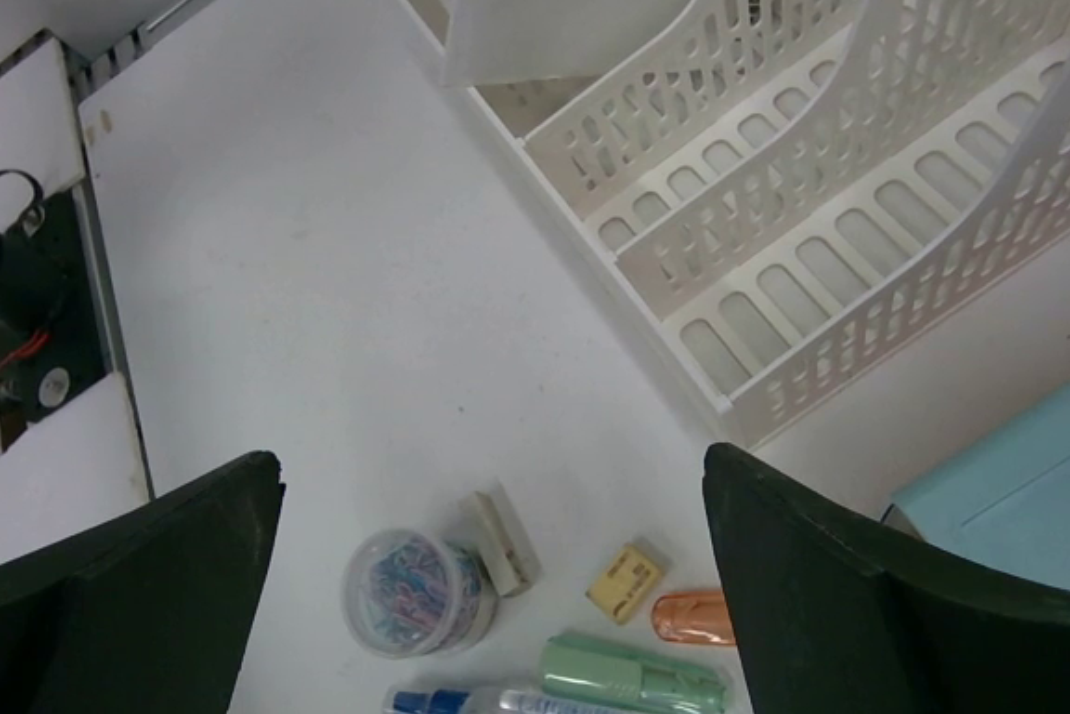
Q1. In standard pixel coordinates, does the orange cap at (693, 618) have a smaller x-coordinate than the white block at (504, 538)?
A1. no

Q2. Which way would you flick the white block at (504, 538), right or left from the camera's view, to shrink its gap to the orange cap at (693, 618)?
A2. right

Q3. Cropping slivers off the image's upper edge, which object is lost sooner, the white block at (504, 538) or the green tube?
A3. the white block

